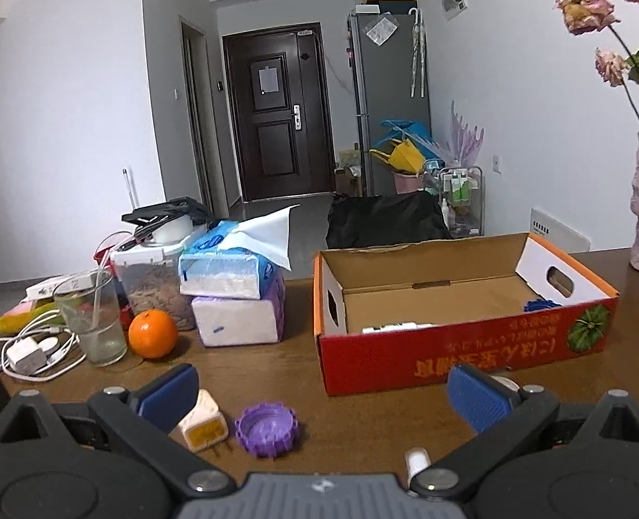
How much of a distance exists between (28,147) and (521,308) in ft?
11.042

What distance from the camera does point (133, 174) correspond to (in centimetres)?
253.3

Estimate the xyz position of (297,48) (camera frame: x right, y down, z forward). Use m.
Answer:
(-0.262, -2.511, 4.201)

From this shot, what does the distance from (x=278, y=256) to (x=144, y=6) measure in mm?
2718

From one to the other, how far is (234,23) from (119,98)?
2.432m

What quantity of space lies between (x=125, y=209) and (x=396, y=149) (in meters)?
1.987

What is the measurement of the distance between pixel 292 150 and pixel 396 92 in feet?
6.762

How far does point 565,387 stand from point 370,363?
0.203m

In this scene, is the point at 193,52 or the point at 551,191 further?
the point at 193,52

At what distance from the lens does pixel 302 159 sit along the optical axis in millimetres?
4683

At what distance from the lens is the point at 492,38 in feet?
5.056

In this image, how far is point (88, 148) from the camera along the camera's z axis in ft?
8.001

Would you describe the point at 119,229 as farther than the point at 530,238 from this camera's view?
Yes

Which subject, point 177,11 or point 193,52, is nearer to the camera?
point 177,11

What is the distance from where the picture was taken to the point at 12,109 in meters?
2.279

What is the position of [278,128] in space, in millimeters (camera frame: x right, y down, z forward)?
(-502, -1577, 4553)

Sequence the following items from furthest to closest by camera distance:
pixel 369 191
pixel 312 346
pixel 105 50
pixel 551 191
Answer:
pixel 369 191
pixel 105 50
pixel 551 191
pixel 312 346

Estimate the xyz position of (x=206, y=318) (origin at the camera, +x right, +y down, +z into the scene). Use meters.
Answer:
(-0.135, 0.070, 0.454)

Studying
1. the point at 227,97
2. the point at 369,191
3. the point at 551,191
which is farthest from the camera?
the point at 227,97

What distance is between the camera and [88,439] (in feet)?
0.268

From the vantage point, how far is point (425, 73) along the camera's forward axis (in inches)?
107.66

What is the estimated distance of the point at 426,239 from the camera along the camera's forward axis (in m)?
1.575

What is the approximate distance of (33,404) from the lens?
74 millimetres
